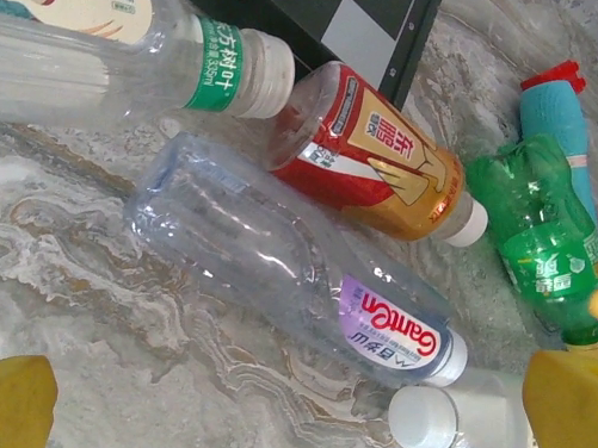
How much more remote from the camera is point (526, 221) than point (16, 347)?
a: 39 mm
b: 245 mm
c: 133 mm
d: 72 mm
c
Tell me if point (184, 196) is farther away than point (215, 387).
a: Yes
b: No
b
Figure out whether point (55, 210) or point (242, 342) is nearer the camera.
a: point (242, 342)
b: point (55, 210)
b
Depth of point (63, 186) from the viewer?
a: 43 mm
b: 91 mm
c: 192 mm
c
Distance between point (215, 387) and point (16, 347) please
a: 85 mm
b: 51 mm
a
